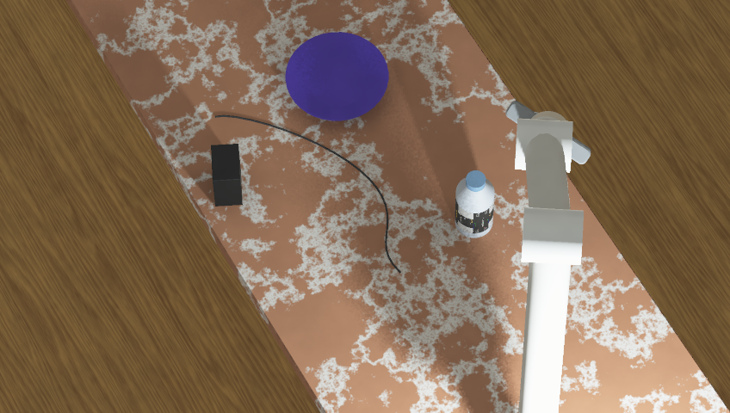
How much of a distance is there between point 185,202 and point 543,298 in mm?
1710

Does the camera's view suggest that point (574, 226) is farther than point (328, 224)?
No

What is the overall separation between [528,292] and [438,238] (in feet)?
2.00

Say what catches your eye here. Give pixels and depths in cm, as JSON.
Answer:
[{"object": "box", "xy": [226, 175], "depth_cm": 471.3}, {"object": "bottle", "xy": [474, 205], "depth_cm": 466.5}]

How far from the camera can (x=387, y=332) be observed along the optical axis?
4.68 metres

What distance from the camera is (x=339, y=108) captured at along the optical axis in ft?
15.93

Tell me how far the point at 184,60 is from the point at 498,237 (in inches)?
23.07

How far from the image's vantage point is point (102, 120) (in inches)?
229.11

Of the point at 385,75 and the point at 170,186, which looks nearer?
the point at 385,75

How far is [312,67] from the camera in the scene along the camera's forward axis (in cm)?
489.3

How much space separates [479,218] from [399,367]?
0.26m

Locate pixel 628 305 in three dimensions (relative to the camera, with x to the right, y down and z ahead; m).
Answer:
(0.401, 0.150, 4.694)

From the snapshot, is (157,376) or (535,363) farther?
(157,376)

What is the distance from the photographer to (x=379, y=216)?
4.77m

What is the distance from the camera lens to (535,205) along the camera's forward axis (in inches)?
162.47

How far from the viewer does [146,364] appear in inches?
219.63

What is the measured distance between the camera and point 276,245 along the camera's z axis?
4.75m

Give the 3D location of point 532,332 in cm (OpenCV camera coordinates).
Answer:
(22.7, 17.1, 419.2)
